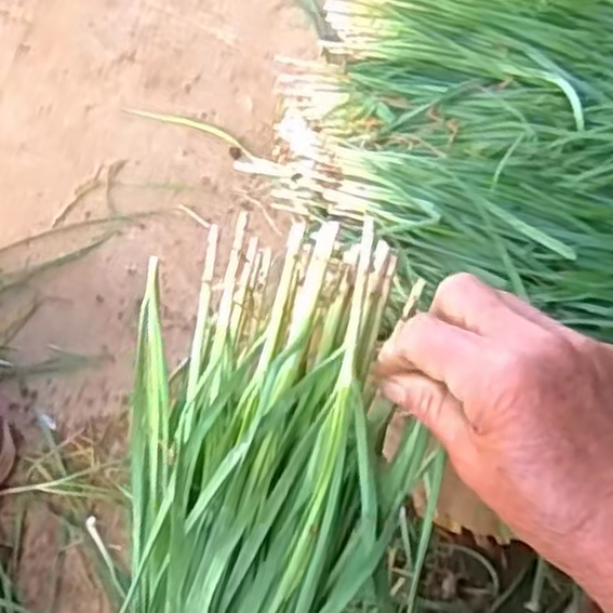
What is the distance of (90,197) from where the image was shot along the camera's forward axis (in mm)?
926

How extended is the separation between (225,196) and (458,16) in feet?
1.10

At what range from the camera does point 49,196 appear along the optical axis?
918 millimetres

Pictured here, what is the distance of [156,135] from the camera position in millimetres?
976

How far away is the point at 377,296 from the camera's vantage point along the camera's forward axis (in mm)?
388

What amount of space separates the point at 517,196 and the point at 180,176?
47.4cm

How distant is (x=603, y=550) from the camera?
0.30 metres

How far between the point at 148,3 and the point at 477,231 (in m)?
0.68

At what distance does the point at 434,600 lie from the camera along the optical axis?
79.4 centimetres

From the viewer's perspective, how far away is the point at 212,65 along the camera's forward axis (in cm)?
103.4

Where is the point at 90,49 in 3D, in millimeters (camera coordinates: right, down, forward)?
(-285, -341, 1012)

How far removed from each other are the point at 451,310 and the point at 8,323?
0.63 m

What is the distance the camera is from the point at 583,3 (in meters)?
0.76

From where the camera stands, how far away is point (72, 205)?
919mm

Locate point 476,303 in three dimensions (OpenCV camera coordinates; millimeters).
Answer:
(66, -3, 340)

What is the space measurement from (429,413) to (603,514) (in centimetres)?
7.8

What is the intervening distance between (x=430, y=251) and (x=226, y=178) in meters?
0.41

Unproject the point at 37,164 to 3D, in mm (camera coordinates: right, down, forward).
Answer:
(-328, -173, 933)
